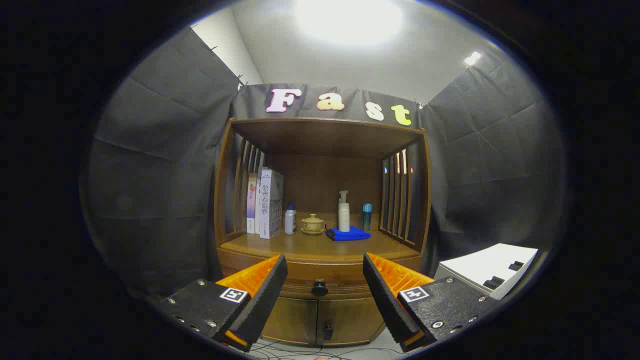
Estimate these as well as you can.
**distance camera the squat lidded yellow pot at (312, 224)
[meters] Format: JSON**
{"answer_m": 0.568}

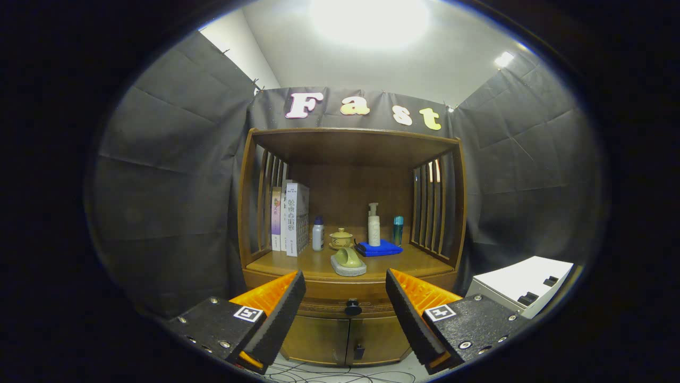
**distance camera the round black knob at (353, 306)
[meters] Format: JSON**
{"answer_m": 0.290}

